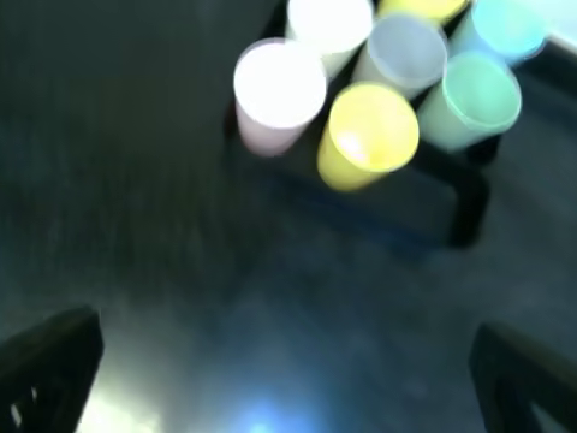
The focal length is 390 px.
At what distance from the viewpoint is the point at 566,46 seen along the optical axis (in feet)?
1.415

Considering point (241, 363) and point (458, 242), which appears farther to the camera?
point (458, 242)

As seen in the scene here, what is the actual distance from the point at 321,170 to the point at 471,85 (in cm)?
16.0

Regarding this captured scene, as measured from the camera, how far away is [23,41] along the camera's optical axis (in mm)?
366

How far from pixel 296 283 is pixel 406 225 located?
0.424 feet

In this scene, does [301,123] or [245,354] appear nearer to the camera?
[301,123]

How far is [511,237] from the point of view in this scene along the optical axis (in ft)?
1.378

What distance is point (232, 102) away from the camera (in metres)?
0.396

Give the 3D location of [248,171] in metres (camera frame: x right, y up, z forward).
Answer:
(-0.039, 0.044, 0.378)

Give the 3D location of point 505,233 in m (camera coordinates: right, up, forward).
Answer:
(0.227, -0.018, 0.420)

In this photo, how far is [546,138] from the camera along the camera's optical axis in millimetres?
461

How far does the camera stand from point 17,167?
333mm

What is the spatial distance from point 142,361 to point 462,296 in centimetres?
30.2

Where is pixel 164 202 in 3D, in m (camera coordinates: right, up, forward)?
(-0.115, 0.013, 0.353)

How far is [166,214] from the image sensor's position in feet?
1.150

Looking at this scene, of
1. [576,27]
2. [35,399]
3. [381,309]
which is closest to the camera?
[35,399]

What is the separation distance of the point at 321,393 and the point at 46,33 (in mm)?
433

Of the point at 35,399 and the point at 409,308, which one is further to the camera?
the point at 409,308

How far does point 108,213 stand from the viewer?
33.9 cm

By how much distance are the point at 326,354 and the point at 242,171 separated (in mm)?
185

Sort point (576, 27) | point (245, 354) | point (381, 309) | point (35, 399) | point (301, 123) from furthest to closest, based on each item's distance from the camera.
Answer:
point (576, 27)
point (381, 309)
point (245, 354)
point (301, 123)
point (35, 399)

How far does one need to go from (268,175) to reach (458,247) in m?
0.194

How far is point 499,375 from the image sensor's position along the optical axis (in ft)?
0.270
